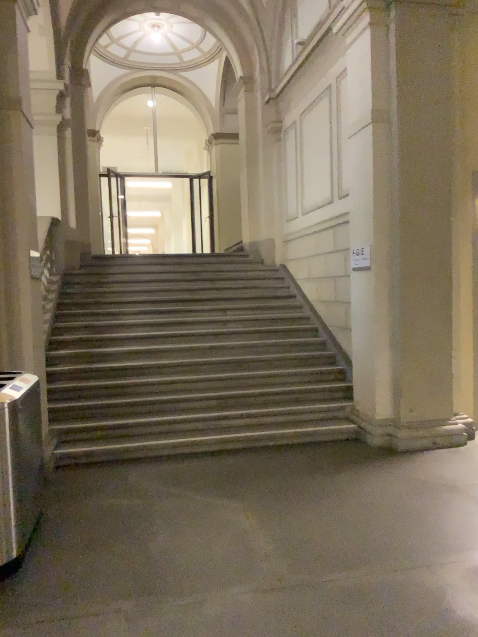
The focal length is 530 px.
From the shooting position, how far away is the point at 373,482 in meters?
4.12

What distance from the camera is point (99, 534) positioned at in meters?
3.40

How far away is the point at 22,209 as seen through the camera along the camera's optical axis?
177 inches

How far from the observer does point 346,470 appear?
14.5ft

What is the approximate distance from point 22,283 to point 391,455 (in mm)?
3544

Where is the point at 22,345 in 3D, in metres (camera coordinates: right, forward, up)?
(-1.85, 4.52, -0.25)

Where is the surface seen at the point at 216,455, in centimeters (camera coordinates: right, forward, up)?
(-21, 486, -127)

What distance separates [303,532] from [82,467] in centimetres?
220

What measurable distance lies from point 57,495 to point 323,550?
2110 mm

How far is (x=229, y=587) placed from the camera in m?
2.79

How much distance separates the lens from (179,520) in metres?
3.57

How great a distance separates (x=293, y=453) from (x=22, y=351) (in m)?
2.58

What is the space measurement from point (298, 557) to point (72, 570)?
1287mm

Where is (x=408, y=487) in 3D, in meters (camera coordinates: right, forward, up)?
(1.27, 4.00, -1.29)

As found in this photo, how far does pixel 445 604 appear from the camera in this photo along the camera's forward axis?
2.58m

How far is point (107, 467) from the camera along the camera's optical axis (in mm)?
4629

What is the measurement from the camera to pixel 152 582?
285 centimetres
